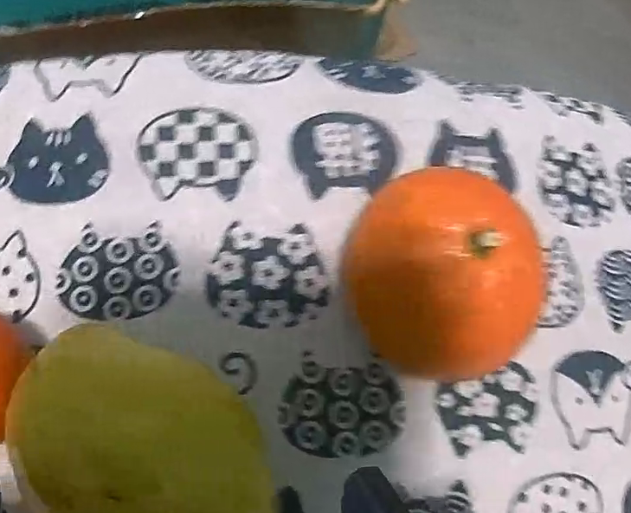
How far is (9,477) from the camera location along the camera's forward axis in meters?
0.138

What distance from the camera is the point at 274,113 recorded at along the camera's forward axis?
0.191m

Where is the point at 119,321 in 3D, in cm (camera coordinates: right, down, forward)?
(-6.4, 2.1, 16.6)

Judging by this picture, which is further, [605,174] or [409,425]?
[605,174]

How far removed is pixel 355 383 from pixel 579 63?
3.247 ft

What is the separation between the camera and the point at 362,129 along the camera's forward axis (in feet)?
0.636

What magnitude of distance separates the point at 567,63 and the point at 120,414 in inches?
40.89

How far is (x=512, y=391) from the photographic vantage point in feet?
0.593

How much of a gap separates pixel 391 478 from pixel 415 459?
10 millimetres

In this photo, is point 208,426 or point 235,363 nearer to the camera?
point 208,426

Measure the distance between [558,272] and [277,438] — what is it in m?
0.127

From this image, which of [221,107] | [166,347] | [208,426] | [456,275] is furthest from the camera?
[221,107]

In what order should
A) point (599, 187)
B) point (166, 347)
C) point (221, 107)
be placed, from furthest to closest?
1. point (599, 187)
2. point (221, 107)
3. point (166, 347)

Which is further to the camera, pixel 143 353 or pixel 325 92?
pixel 325 92

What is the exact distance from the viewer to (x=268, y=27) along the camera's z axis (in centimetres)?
34.9

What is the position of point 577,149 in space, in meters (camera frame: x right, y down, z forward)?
(0.117, -0.049, 0.211)

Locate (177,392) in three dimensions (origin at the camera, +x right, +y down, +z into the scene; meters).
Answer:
(-0.030, 0.030, 0.111)

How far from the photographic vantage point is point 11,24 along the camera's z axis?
286 mm

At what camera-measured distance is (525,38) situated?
2.958ft

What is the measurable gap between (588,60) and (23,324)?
109.1cm

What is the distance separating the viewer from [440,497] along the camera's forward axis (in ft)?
0.531

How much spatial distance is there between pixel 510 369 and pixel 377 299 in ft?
0.227

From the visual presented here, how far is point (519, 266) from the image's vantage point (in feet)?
0.461
